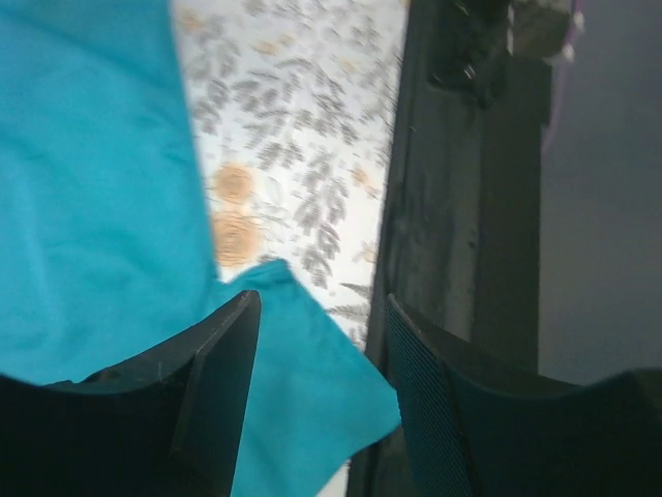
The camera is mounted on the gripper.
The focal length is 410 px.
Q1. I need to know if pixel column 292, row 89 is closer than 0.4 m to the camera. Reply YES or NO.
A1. YES

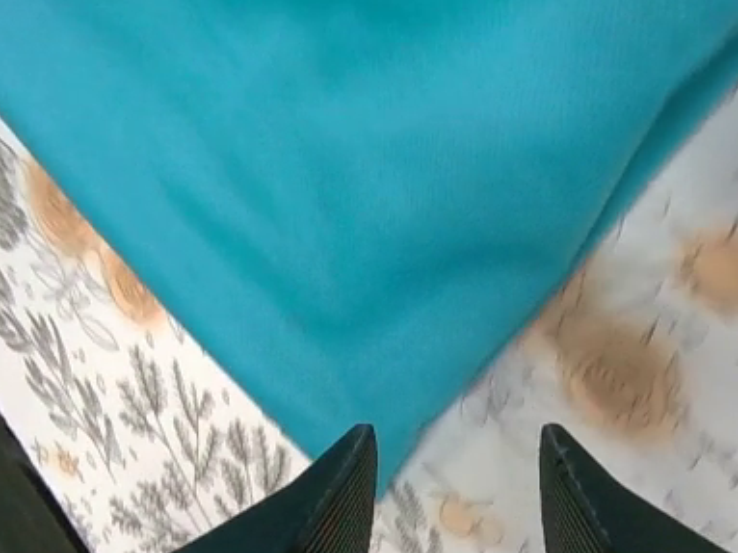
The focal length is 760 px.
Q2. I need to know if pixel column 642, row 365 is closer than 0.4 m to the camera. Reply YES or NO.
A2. YES

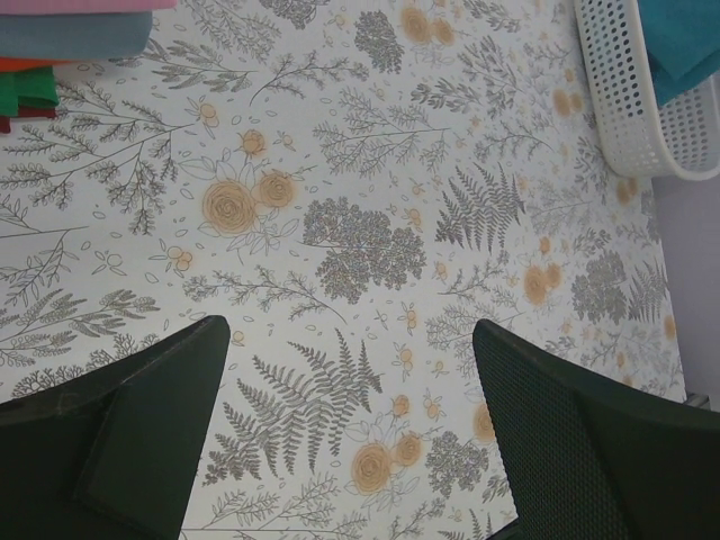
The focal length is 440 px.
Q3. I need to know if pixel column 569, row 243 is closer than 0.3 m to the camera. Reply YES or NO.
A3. NO

